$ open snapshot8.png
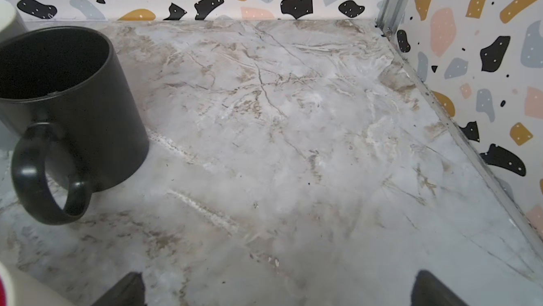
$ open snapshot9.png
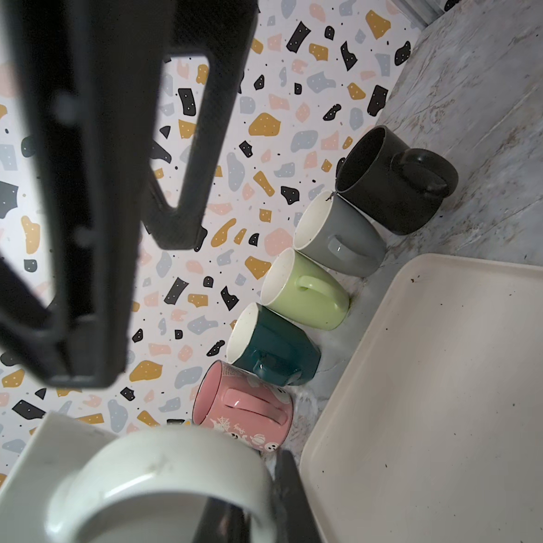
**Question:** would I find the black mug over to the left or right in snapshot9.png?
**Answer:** right

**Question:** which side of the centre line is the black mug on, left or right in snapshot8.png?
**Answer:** left

